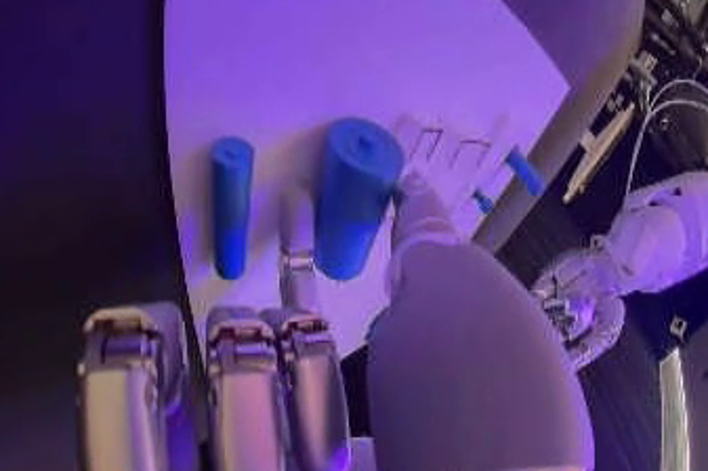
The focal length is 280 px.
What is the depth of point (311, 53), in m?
0.09
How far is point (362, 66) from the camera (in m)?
0.10
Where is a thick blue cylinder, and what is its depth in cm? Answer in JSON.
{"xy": [356, 196], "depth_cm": 11.5}
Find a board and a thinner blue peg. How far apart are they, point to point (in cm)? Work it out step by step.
Board: at (339, 9), depth ≈ 8.1 cm
Thinner blue peg: at (232, 207), depth ≈ 8.8 cm
Offset in the image plane ≈ 6.6 cm
Depth offset = 8.8 - 8.1 = 0.7 cm
Straight-line distance = sqrt(offset in the image plane^2 + depth offset^2) = sqrt(6.6^2 + 0.7^2) = 6.6 cm
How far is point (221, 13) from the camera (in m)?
0.06
